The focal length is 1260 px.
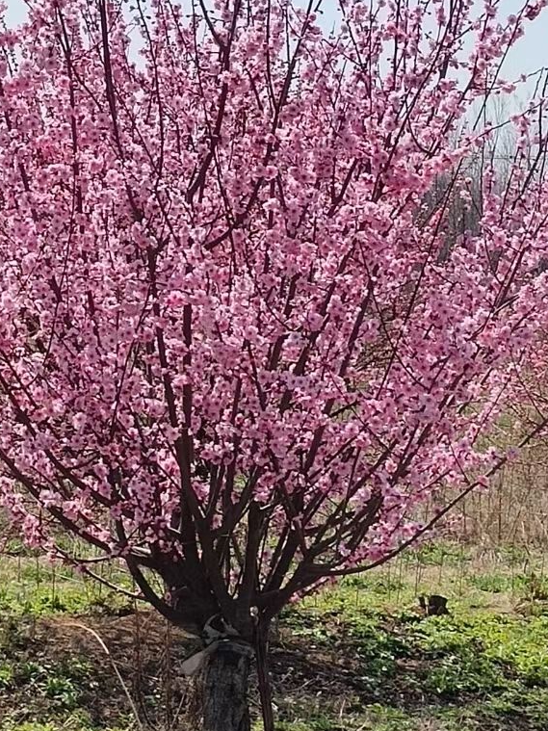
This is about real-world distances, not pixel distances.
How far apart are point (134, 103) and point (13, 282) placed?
73 centimetres

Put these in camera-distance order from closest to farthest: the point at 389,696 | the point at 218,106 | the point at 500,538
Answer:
1. the point at 218,106
2. the point at 389,696
3. the point at 500,538

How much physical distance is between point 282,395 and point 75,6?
1382 mm

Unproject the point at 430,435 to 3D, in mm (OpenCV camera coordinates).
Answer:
(485, 217, 3948)

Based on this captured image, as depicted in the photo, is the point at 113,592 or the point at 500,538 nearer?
the point at 113,592

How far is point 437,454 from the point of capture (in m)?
3.82

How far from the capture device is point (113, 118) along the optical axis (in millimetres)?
3617

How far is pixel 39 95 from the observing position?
404cm

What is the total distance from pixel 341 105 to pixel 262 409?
926mm

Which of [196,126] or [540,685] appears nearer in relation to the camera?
[196,126]

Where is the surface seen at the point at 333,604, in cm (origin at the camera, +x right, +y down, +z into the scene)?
(40, 161, 859)

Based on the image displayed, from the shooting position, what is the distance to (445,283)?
3.83 metres

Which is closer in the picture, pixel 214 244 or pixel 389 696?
pixel 214 244

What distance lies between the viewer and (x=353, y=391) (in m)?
4.05

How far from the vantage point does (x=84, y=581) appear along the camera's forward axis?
26.0 ft

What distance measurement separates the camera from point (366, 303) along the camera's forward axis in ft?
12.2

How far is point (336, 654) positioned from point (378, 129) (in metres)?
4.61

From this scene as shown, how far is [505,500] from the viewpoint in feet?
38.2

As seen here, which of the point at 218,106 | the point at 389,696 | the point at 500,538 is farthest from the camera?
the point at 500,538

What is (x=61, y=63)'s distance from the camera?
11.9 feet

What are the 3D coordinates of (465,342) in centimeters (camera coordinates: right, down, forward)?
(54, -7, 362)

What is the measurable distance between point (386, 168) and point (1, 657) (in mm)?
4060

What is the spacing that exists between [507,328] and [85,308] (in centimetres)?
127
